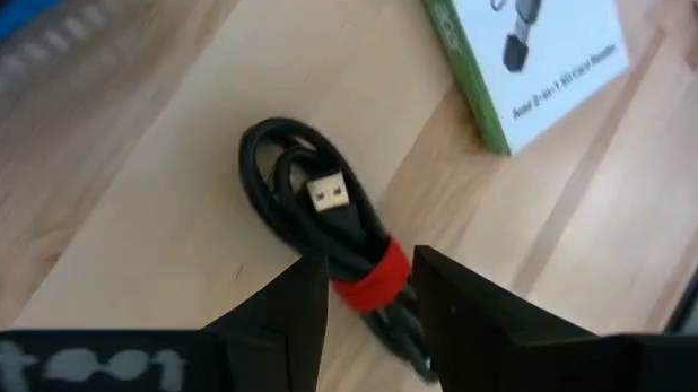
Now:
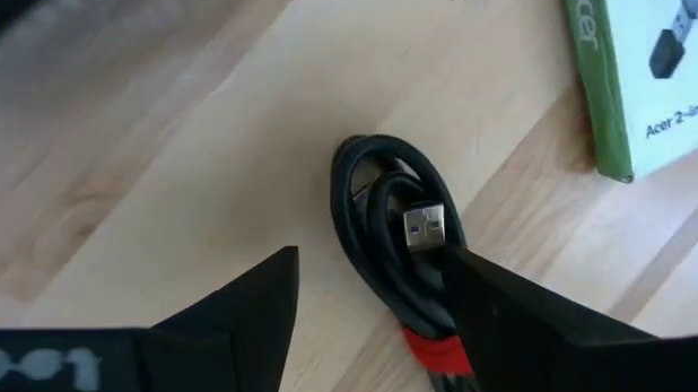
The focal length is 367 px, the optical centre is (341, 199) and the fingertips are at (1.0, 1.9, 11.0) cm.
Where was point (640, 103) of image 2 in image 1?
[504, 92]
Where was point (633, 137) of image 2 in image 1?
[503, 120]
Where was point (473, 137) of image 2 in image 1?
[379, 134]
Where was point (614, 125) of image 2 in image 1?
[487, 112]
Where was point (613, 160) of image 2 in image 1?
[494, 140]
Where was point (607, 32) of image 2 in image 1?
[465, 40]
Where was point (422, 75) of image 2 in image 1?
[327, 89]
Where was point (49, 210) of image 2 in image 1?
[16, 245]
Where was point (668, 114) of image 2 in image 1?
[526, 98]
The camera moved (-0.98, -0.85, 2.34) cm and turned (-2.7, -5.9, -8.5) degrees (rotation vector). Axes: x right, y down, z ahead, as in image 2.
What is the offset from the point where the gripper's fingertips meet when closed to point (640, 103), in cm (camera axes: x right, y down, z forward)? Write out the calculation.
Same point in image 1: (504, 92)
Lens distortion: small
Corrected for the turn = (504, 92) rotated by (2.7, 5.9, 8.5) degrees = (571, 97)
Shift in x = 571 - 640 = -69 px
Pixels from centre = 571 - 341 = 230 px
Depth = (focal length * move right - pixels from centre * move ahead) / shift = (367 * (-0.98) - 230 * 2.34) / (-69) = (-359.66 - 538.2) / (-69) = -897.86 / (-69) = 13.0 cm
Right of the camera ≈ 10.8 cm
Down from the camera ≈ -3.5 cm
Offset = (right, down, depth) - fingertips = (10.8, -3.5, 13.0) - (1.0, 1.9, 11.0) = (9.8, -5.4, 2.0) cm
Between the fingers? no
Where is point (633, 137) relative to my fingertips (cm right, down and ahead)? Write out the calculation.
Same point in image 1: (503, 120)
Lens distortion: small
Corrected for the turn = (503, 120) rotated by (2.7, 5.9, 8.5) degrees = (564, 126)
Shift in x = 564 - 633 = -69 px
Pixels from centre = 564 - 341 = 223 px
Depth = (focal length * move right - pixels from centre * move ahead) / shift = (367 * (-0.98) - 223 * 2.34) / (-69) = (-359.66 - 521.82) / (-69) = -881.48 / (-69) = 12.8 cm
Right of the camera = (x - centre x) * depth / focal length = (633 - 341) * 12.8 / 367 = 10.2 cm
Down from the camera = (y - centre y) * depth / focal length = (137 - 199) * 12.8 / 367 = -2.2 cm
Offset = (right, down, depth) - fingertips = (10.2, -2.2, 12.8) - (1.0, 1.9, 11.0) = (9.2, -4.1, 1.8) cm
Between the fingers? no
